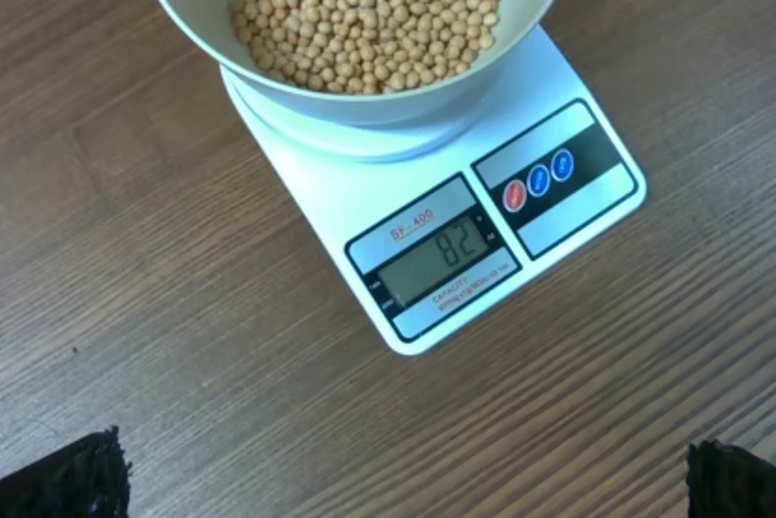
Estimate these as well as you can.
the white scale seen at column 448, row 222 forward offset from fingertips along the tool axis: 19.7 centimetres
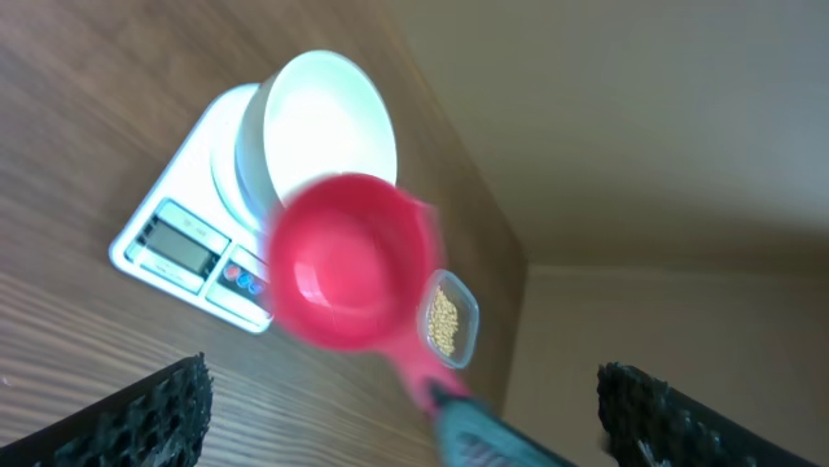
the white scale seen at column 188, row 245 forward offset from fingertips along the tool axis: 22.7 centimetres
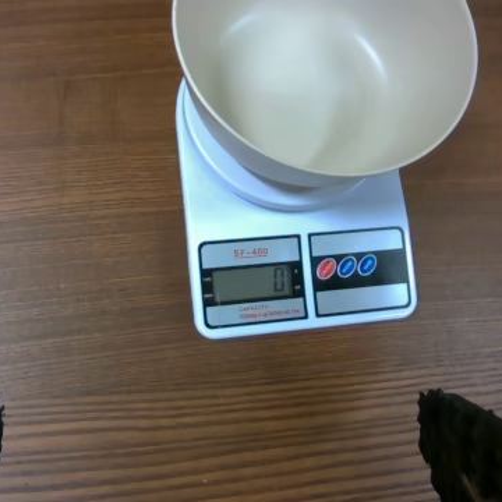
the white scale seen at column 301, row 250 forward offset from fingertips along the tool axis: 19.8 centimetres
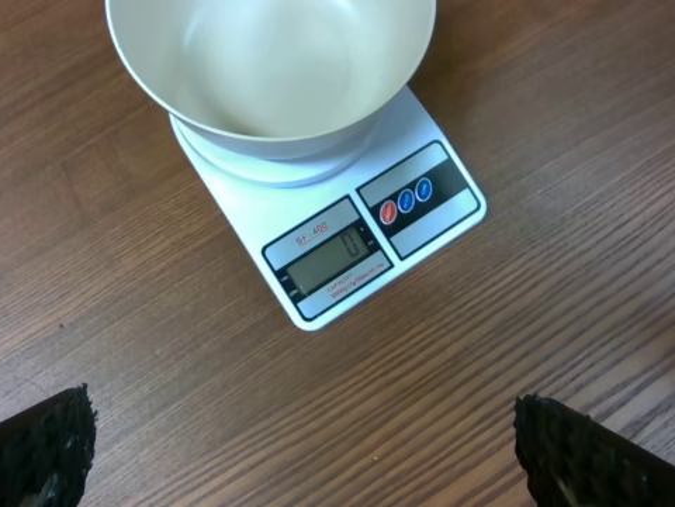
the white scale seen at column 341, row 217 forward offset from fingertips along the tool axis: 20.4 centimetres
